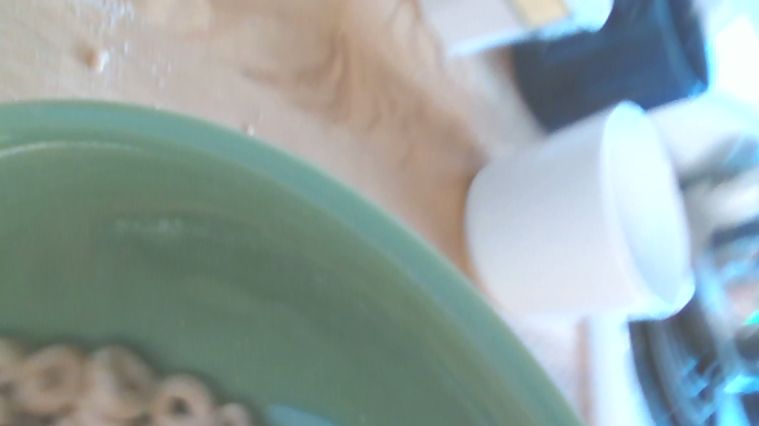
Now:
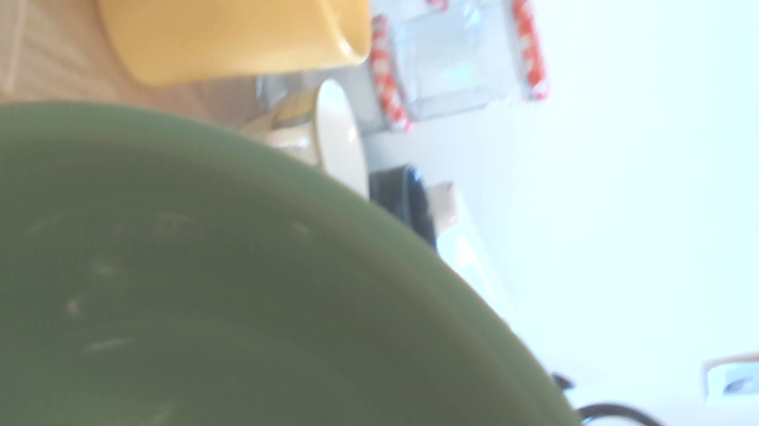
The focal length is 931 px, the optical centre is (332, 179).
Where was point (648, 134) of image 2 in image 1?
out of view
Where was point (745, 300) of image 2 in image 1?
out of view
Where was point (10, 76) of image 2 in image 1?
out of view
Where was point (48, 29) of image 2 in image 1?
out of view
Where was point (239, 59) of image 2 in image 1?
out of view
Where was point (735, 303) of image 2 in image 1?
out of view
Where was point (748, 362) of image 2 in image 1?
out of view
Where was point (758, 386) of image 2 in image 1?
out of view
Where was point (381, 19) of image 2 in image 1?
out of view
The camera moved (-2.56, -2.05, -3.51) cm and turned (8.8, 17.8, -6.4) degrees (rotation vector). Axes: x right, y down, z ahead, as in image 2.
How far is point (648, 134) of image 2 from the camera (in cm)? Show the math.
Match in image 1: out of view, so can't triangulate
Depth ≈ 83.8 cm
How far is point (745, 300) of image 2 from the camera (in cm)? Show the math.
Match in image 1: out of view, so can't triangulate
Depth ≈ 99.7 cm
